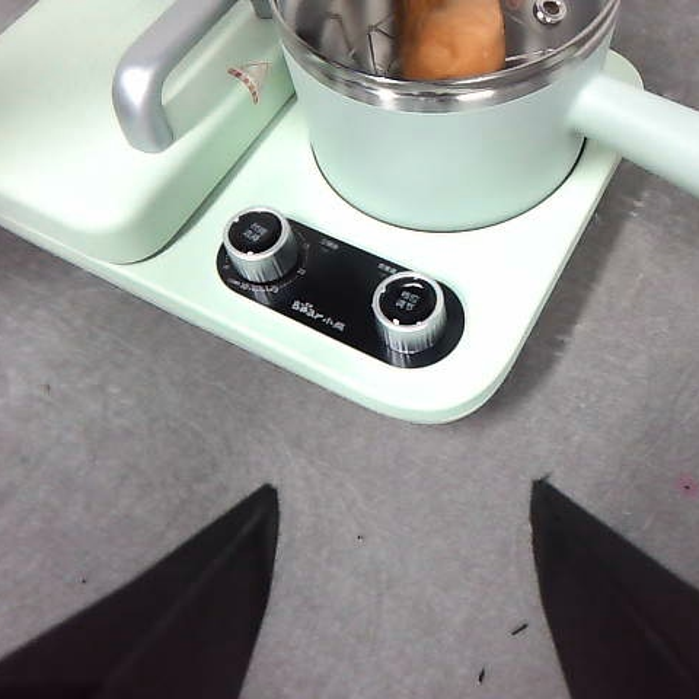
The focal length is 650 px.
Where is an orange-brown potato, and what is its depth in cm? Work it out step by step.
Pixel: (449, 37)
Endpoints: (401, 40), (504, 40)
Apparent span = 504 - 401 = 103 px
Physical span ≈ 4.7 cm
Distance = focal length * physical span / apparent span = 650 * 4.7 / 103 = 29.7 cm
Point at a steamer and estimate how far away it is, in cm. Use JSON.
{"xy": [449, 144], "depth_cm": 28.1}
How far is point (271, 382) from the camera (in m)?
0.369
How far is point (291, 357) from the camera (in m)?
0.316
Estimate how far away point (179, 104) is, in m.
0.333
